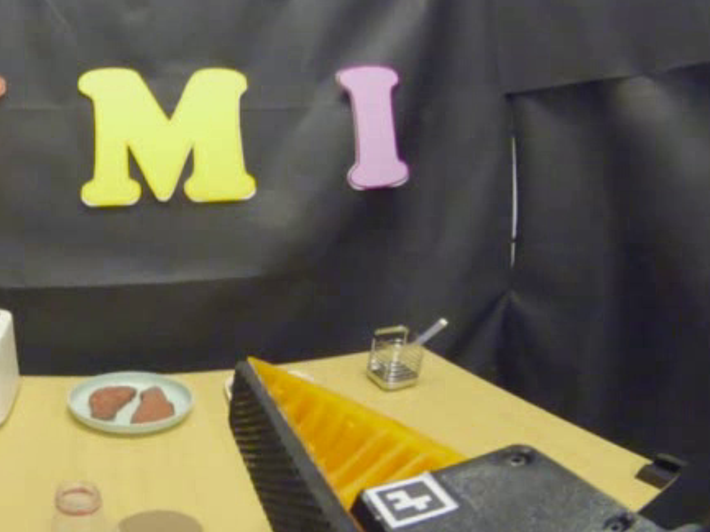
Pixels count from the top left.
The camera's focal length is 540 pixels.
Which is at less depth: the point at x=89, y=514 or the point at x=474, y=43?
the point at x=89, y=514
Of the two, the point at x=211, y=465 and the point at x=498, y=253, which one is farther back?
the point at x=498, y=253
Length of the straight line joining the point at x=442, y=130 and the point at x=5, y=514? No need to be exact. Spell it out.
one hundred twenty-two centimetres
The point at x=442, y=130 closer than the point at x=285, y=243? Return a boolean.
false
Give me the range from the camera to the point at x=5, y=514. No need to be exact. Spell it out.
forty-five centimetres
I need the actual distance from the point at x=89, y=514 to the point at x=474, y=43, not the on-screen one. No need to be exact. Spell it out.
one hundred forty centimetres
